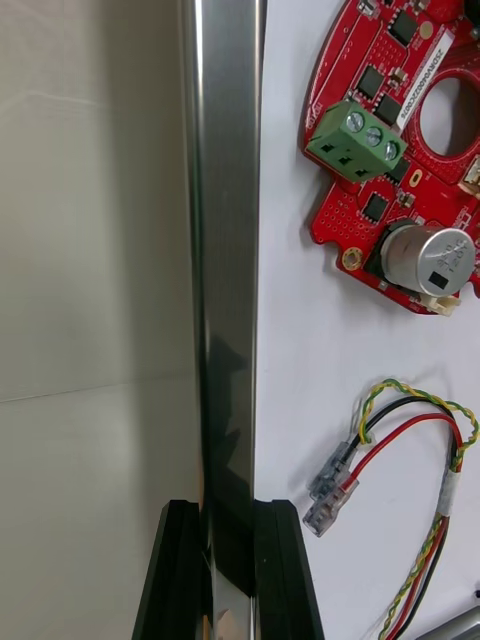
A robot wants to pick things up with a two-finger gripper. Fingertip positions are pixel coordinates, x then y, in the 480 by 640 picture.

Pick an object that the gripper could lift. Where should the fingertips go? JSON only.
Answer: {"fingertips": [[308, 201], [384, 88]]}

